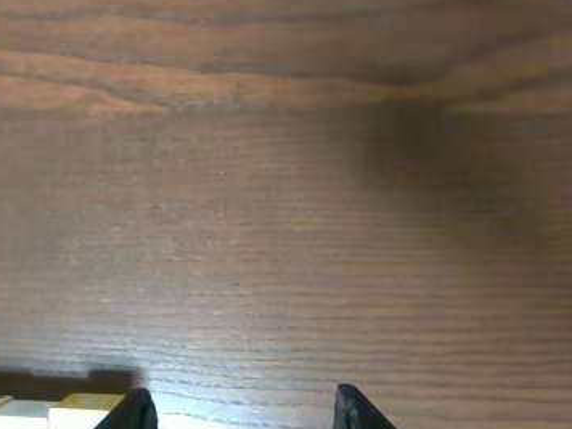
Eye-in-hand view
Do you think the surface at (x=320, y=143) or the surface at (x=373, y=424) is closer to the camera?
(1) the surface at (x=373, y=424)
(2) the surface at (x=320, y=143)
1
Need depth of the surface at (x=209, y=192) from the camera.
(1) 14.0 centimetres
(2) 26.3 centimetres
2
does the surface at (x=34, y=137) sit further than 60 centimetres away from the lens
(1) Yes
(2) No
2
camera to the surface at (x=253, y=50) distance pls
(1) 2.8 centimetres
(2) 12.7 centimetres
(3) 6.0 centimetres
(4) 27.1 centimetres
4
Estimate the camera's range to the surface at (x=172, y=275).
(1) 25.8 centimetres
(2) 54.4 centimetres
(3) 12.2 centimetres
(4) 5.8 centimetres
1
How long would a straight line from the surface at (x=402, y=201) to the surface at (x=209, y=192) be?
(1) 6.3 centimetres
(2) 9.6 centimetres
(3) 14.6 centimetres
2
